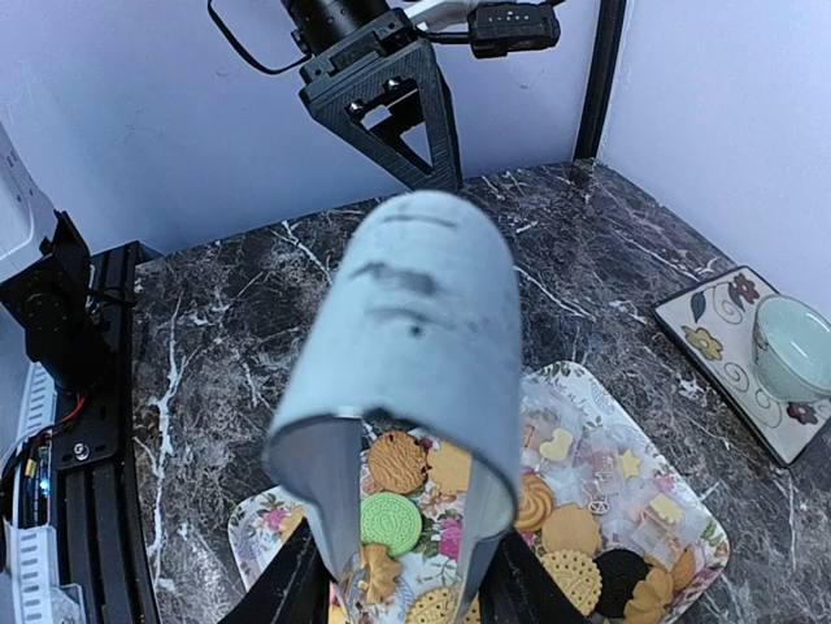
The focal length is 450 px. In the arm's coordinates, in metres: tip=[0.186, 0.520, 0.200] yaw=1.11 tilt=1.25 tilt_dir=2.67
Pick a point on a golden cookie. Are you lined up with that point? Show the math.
Golden cookie: pixel (396, 460)
Where the gripper would land if it went straight down: (405, 539)
Error right in the picture: about -0.001 m
Error up in the picture: about 0.105 m
Picture right, in the arm's axes = (cos(yaw), sin(yaw)) = (cos(1.11), sin(1.11)) = (0.445, 0.896)
Picture up, in the arm's axes = (-sin(yaw), cos(yaw)) = (-0.896, 0.445)
Move = error right * picture right + error up * picture up = -0.001 * (0.445, 0.896) + 0.105 * (-0.896, 0.445) = (-0.095, 0.046) m
Target = tip + move = (0.186, 0.520) + (-0.095, 0.046) = (0.091, 0.566) m
Length of the move = sqrt((-0.095)^2 + 0.046^2) = 0.106 m
Lined up (within 0.02 m)? 0.106 >= 0.02, so no
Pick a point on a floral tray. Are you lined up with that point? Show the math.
Floral tray: pixel (564, 397)
Where the gripper would land if it went straight down: (405, 539)
Error right in the picture: about 0.129 m
Error up in the picture: about 0.160 m
Picture right, in the arm's axes = (cos(yaw), sin(yaw)) = (cos(1.11), sin(1.11)) = (0.445, 0.896)
Picture up, in the arm's axes = (-sin(yaw), cos(yaw)) = (-0.896, 0.445)
Move = error right * picture right + error up * picture up = 0.129 * (0.445, 0.896) + 0.160 * (-0.896, 0.445) = (-0.086, 0.187) m
Target = tip + move = (0.186, 0.520) + (-0.086, 0.187) = (0.100, 0.707) m
Length of the move = sqrt((-0.086)^2 + 0.187^2) = 0.206 m
Lined up (within 0.02 m)? 0.206 >= 0.02, so no
